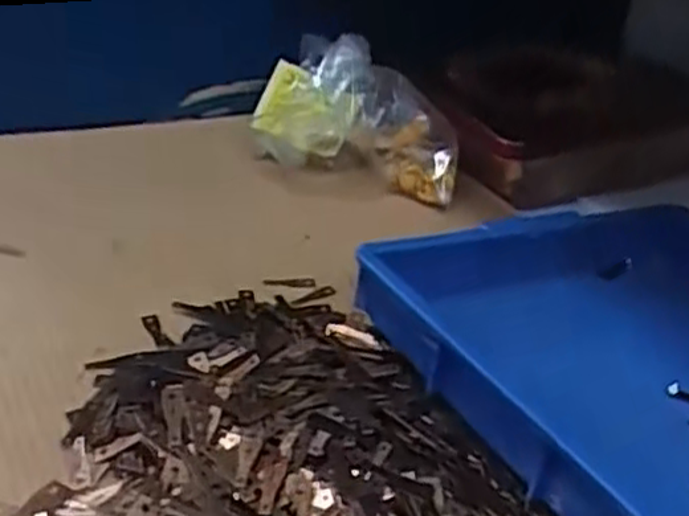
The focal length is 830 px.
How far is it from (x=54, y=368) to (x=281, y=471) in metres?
0.176

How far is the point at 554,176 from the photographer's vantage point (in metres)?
0.698

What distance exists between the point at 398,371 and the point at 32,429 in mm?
194

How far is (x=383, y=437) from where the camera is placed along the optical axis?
39.6 centimetres

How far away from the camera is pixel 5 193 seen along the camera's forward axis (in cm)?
61.1

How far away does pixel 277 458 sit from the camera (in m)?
0.372

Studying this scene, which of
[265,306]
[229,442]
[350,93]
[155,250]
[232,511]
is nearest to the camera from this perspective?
[232,511]

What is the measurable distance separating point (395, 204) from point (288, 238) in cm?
9.8

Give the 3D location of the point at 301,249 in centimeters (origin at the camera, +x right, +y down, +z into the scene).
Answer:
(-3.6, -0.7, 69.3)

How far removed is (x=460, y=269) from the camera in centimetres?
52.0

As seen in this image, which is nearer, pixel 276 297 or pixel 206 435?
pixel 206 435

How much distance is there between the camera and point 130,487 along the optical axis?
14.96 inches

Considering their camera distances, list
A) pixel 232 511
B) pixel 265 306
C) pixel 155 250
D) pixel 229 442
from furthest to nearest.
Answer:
pixel 155 250
pixel 265 306
pixel 229 442
pixel 232 511

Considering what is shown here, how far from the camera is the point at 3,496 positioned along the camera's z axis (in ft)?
1.277

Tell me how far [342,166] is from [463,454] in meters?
0.377

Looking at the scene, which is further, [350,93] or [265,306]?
[350,93]

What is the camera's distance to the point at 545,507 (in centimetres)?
37.3

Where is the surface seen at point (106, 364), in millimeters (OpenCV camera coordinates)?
(-134, 60, 473)

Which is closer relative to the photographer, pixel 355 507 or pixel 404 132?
pixel 355 507

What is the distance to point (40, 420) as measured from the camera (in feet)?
1.418

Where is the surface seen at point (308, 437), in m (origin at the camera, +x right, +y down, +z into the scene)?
(-0.017, 0.083, 0.385)

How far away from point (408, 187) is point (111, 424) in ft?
1.149

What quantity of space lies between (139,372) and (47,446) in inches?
2.56
